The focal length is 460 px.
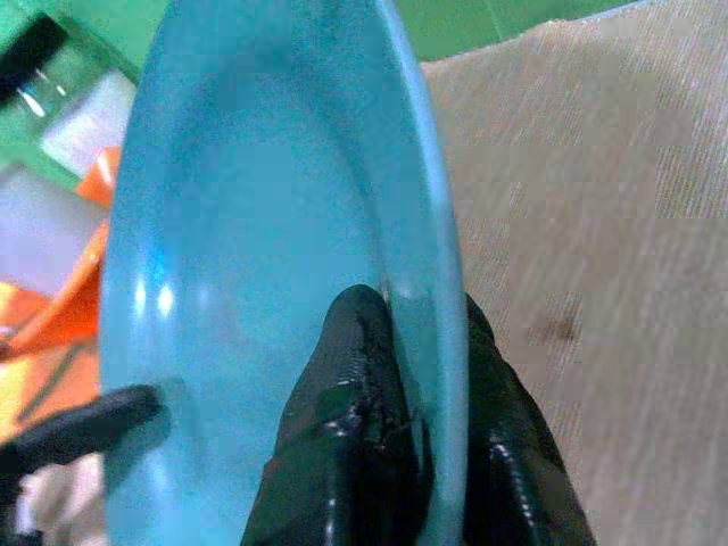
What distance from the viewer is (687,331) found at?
10.1 centimetres

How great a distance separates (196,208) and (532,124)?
0.135m

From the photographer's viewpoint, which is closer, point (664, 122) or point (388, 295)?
point (388, 295)

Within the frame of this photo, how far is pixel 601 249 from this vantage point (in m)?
0.122

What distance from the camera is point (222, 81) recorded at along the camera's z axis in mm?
150

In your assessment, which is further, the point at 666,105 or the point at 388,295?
the point at 666,105

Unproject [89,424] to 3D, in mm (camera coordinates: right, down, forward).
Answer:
(-108, 62, 181)

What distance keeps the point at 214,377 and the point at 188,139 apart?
0.307 ft

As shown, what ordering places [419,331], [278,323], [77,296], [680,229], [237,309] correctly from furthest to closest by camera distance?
[77,296] > [237,309] > [278,323] > [680,229] > [419,331]

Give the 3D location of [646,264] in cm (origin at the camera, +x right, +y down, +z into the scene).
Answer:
(7.0, -0.1, 11.3)

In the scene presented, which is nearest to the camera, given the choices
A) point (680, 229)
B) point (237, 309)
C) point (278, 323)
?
point (680, 229)

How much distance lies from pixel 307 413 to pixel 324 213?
0.207ft

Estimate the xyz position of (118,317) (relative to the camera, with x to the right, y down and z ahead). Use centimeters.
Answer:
(-11.4, 2.3, 21.3)

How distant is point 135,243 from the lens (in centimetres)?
21.1

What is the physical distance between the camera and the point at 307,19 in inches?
4.05

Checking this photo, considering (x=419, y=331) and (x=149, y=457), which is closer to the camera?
(x=419, y=331)

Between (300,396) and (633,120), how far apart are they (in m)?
0.134

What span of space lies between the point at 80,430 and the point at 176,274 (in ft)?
0.236

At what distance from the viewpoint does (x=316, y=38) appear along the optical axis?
4.02 inches

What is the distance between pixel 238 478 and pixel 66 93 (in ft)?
1.251

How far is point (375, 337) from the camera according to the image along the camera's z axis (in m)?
0.073

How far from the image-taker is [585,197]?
133 millimetres

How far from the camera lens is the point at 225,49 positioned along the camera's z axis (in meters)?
0.141
